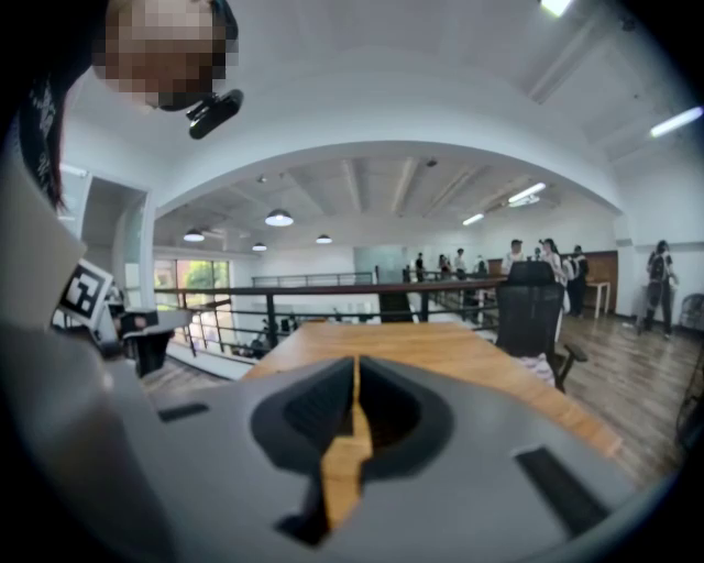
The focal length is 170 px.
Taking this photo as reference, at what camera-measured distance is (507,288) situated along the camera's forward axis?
93.3 centimetres

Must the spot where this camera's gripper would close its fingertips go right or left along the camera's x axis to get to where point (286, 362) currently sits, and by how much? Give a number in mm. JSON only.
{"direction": "left", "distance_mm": 270}

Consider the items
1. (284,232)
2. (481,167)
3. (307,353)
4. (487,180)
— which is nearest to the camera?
(307,353)

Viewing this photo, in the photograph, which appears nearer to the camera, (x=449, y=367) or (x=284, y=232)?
(x=449, y=367)

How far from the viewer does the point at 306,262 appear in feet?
21.655

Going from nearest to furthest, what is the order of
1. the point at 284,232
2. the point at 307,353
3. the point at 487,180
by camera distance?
the point at 307,353 < the point at 487,180 < the point at 284,232

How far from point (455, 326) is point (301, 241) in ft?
21.628

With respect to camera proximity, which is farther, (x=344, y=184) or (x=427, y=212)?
(x=427, y=212)

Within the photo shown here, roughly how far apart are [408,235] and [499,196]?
3419 millimetres

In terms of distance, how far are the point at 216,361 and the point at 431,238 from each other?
264.24 inches

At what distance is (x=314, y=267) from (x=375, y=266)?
98.70 inches

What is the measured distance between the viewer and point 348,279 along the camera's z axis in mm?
6630

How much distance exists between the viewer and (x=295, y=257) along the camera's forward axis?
6.611 meters

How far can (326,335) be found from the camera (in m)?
0.836

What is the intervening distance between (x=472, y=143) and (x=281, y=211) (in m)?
3.152

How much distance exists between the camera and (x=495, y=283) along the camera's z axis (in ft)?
3.466

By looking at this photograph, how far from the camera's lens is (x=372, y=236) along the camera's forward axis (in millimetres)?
6341

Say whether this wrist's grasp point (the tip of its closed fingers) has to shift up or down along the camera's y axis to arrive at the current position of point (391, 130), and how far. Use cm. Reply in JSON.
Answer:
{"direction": "up", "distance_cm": 128.9}

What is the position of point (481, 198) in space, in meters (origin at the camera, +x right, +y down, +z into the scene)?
(4.014, -2.542, 4.347)

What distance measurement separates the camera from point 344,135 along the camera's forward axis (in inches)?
45.11

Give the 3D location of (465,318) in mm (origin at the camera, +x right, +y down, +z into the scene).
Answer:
(2121, 824, 2860)

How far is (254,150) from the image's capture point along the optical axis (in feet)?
4.013

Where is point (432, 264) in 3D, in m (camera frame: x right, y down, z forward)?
(2.838, -0.456, 5.927)

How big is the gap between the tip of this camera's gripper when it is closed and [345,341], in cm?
71.2

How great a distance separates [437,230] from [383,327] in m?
5.987

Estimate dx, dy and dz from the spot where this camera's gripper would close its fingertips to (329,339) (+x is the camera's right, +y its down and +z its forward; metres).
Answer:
(-0.136, 0.264, 0.688)

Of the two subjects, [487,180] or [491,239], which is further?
[491,239]
